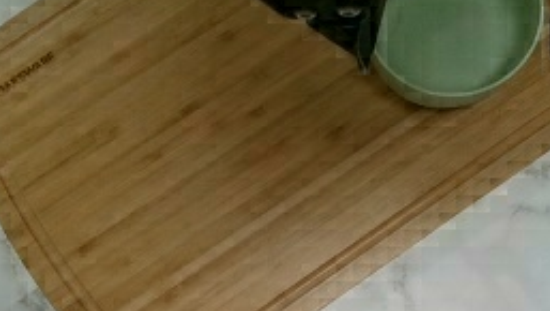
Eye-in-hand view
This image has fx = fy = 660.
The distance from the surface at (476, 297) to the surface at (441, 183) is 85 mm.
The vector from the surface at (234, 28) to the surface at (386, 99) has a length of 122 mm.
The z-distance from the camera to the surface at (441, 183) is 459 mm.
